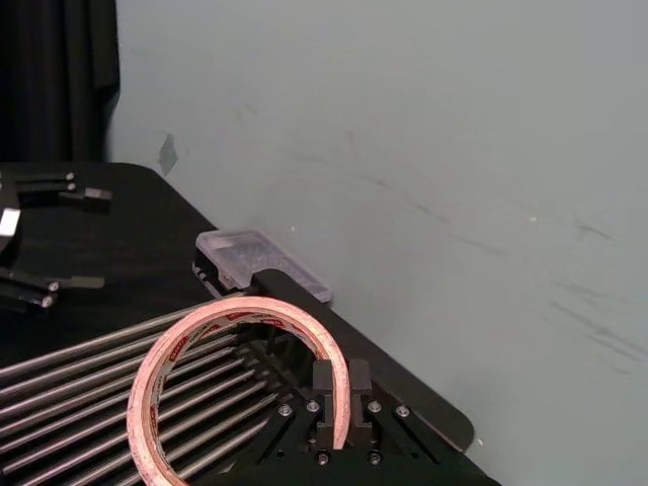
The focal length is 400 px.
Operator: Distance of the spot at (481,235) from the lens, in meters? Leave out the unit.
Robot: 0.323
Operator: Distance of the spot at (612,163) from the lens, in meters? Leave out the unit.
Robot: 0.255
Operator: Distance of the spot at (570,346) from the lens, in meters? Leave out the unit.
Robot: 0.289
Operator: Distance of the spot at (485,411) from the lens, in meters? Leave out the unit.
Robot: 0.346
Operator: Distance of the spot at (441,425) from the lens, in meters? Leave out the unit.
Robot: 0.259
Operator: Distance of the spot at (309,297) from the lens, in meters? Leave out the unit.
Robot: 0.349
